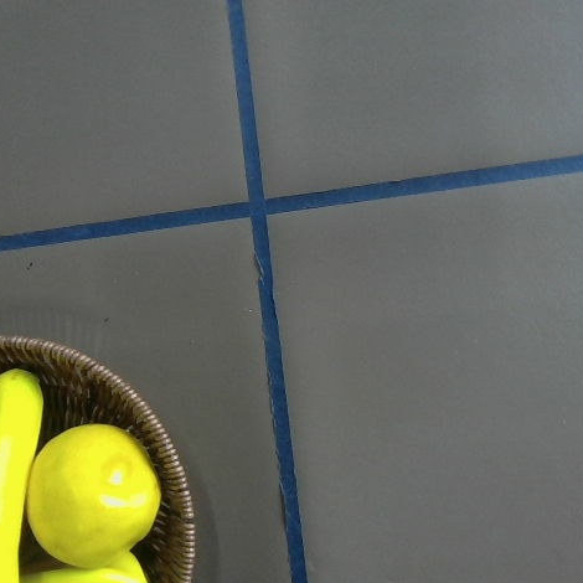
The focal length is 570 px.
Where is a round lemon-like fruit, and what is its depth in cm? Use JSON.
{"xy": [92, 494], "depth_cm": 30.4}
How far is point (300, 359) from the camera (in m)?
0.366
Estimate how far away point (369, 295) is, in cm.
36.0
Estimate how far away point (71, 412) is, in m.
0.376
